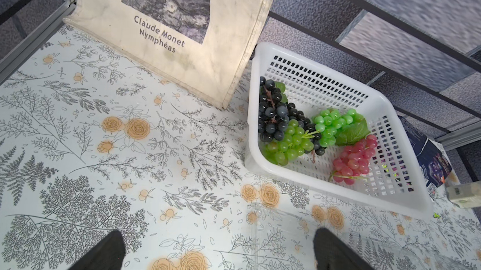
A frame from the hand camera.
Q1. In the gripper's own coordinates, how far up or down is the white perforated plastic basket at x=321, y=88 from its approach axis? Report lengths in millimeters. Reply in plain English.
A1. The up/down move of the end effector in its own frame that lines it up with the white perforated plastic basket at x=321, y=88 is 41 millimeters down.

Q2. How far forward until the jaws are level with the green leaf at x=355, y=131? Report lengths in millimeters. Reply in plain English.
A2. To be level with the green leaf at x=355, y=131, the gripper must still advance 311 millimeters.

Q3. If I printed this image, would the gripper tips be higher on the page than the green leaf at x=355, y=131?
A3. No.

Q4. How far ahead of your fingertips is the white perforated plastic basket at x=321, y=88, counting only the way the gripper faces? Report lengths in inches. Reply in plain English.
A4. The gripper's remaining advance to be level with the white perforated plastic basket at x=321, y=88 is 14.7 inches.

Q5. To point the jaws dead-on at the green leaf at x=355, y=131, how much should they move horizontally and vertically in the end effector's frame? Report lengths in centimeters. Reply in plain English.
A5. The in-plane displacement from the gripper axis to the green leaf at x=355, y=131 amounts to 30.2 centimeters right and 11.3 centimeters down.

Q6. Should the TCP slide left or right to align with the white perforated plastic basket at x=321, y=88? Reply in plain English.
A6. Aligning the TCP with the white perforated plastic basket at x=321, y=88 requires a shift to the right.

